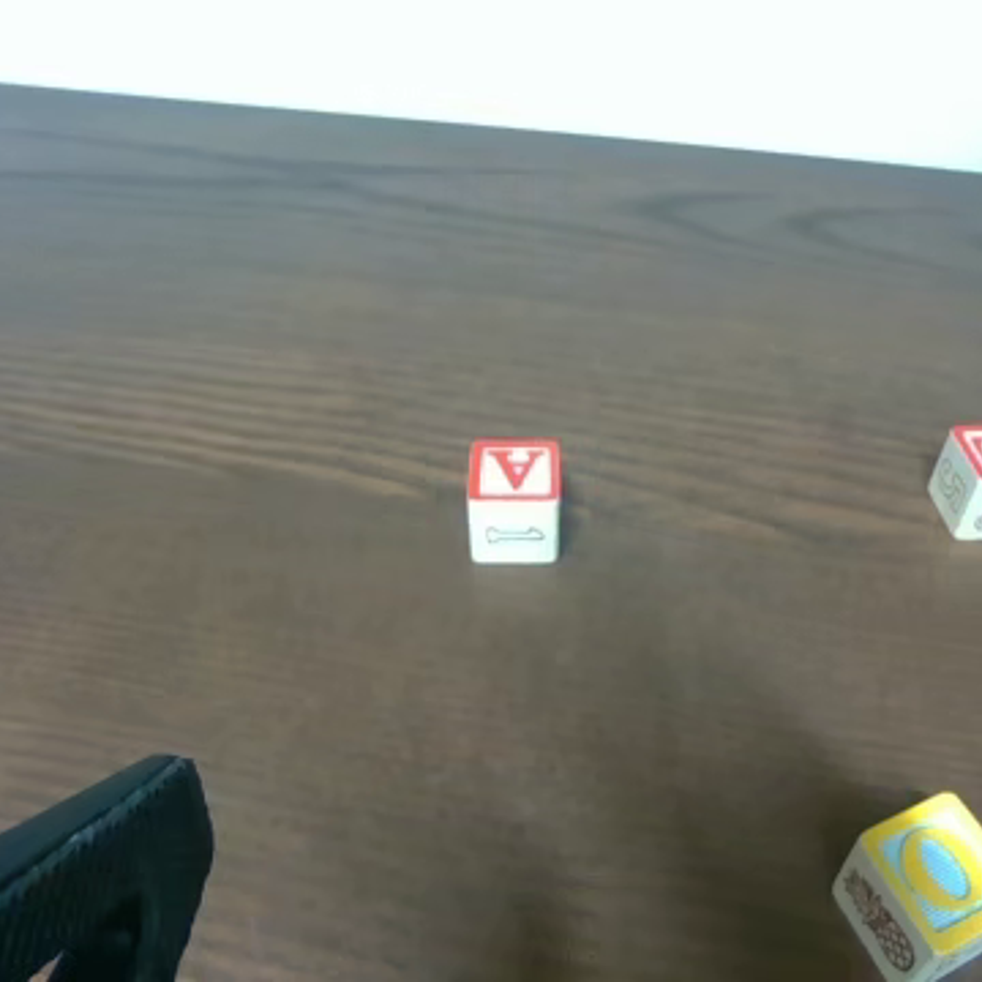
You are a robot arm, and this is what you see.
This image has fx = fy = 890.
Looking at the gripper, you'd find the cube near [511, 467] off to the left in this shot.
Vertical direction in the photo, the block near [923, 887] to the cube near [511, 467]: up.
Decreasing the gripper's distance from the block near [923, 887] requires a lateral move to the right.
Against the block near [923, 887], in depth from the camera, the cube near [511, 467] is farther.
